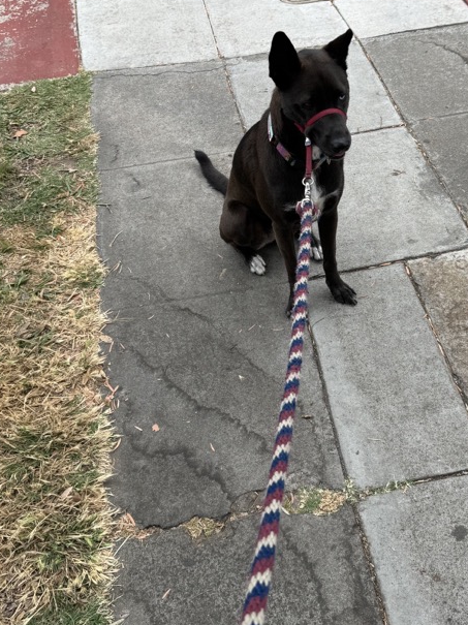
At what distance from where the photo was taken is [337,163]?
332 centimetres

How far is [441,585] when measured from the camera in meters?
2.73

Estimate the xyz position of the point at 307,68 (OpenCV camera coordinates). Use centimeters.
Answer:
(28, -94, 301)

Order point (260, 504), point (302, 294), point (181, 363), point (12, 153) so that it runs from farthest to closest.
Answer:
point (12, 153) → point (181, 363) → point (260, 504) → point (302, 294)

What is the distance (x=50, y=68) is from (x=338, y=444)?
382 centimetres

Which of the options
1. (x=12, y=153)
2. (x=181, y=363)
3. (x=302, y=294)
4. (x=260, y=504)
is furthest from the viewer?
(x=12, y=153)

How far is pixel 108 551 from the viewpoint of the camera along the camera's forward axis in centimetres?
299

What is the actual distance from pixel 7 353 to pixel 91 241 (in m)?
0.86

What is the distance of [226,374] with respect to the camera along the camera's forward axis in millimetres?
3583

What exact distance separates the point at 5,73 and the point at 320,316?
3.33 meters

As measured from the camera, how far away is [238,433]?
10.9 ft

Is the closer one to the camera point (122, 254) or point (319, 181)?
point (319, 181)

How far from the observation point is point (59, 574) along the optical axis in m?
2.92

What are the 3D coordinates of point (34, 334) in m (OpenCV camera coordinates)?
(-0.92, 0.10, 3.82)

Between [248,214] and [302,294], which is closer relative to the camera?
[302,294]

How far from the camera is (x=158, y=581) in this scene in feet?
9.49

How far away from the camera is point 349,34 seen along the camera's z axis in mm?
3015

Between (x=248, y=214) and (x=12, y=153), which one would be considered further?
(x=12, y=153)

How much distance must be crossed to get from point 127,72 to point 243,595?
154 inches

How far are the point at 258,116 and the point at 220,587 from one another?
10.1ft

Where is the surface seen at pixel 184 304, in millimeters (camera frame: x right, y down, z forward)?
(-240, -44, 3952)

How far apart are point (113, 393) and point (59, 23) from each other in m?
3.82

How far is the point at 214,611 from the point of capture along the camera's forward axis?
279 centimetres
